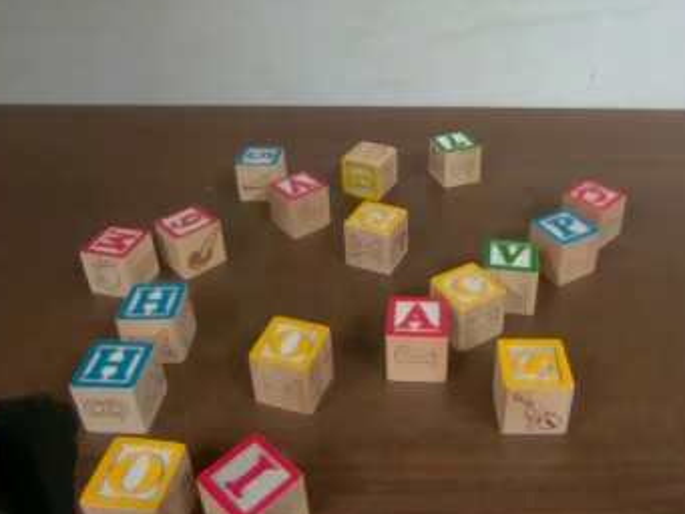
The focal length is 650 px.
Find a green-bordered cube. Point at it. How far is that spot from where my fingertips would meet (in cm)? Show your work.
Where the fingertips would meet: pixel (388, 426), depth ≈ 9.5 cm
Green-bordered cube: pixel (511, 255), depth ≈ 36.5 cm
Ahead = object depth - fingertip depth = 36.5 - 9.5 = 27.0 cm
Right of the fingertips ≈ 6.6 cm
Down from the fingertips ≈ 0.0 cm
Total distance = √(ahead² + right² + down²) = √(27.0² + 6.6² + 0.0²) = 27.8 cm
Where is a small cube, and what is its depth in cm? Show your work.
Location: (535, 374)
Opposite edges: (534, 340), (534, 432)
Size in pixels = 432 - 340 = 92 px
Actual size ≈ 4.1 cm
Distance = focal length × actual size / size in pixels = 650 × 4.1 / 92 = 29.0 cm
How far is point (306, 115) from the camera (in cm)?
60.9
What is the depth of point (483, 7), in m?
0.573
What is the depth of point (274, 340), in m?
0.309
